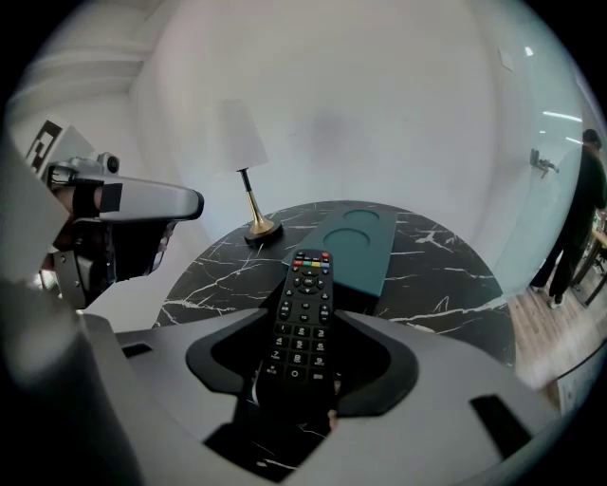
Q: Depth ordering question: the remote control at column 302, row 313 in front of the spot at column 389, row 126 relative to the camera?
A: yes
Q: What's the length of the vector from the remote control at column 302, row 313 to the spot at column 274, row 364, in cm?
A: about 4.3 centimetres
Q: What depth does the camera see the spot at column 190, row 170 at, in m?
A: about 0.669 metres
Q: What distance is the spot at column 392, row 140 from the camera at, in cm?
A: about 40.8 centimetres
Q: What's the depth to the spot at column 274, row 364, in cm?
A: about 8.1 centimetres
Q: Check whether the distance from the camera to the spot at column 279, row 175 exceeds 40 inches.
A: no
